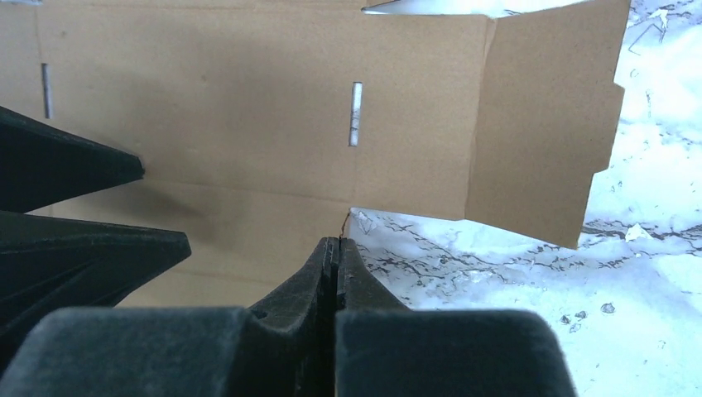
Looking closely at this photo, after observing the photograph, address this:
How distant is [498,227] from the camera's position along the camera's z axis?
6.45 inches

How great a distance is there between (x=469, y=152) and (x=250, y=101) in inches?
4.36

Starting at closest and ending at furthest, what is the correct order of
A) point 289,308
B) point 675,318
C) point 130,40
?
point 289,308 → point 675,318 → point 130,40

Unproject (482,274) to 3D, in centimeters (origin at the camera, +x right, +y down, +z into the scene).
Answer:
(6.3, 3.6, 17.4)

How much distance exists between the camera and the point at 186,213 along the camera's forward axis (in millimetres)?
199

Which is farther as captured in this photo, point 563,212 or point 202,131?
point 202,131

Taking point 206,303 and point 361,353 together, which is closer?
point 361,353

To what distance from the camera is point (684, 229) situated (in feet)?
0.510

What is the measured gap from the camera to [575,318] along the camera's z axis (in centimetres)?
17.0

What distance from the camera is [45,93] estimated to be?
0.203 m

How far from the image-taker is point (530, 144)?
0.147 metres

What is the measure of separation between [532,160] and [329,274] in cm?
9.9

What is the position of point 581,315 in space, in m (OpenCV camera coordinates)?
(0.108, 0.055, 0.169)

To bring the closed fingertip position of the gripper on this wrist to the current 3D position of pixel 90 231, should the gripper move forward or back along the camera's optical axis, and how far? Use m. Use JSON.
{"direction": "back", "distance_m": 0.026}

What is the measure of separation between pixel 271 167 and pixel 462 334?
0.164 meters

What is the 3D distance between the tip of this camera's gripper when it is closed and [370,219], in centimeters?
3.5

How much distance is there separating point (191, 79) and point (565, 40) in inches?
6.76

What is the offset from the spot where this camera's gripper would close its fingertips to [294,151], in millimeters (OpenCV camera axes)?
(-25, -44, 33)

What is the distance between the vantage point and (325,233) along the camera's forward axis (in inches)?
7.31

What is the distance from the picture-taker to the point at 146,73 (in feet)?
0.622

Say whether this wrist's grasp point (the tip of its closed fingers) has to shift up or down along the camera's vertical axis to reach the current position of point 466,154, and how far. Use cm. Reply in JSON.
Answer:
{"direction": "up", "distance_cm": 4.0}

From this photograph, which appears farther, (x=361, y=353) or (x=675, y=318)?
(x=675, y=318)

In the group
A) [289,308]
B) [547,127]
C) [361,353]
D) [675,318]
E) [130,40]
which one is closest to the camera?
[361,353]

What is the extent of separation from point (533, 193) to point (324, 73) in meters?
0.109

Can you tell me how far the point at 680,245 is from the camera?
15.7cm

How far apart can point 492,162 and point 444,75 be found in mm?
45

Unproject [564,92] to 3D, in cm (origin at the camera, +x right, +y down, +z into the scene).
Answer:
(8.0, -4.1, 13.5)
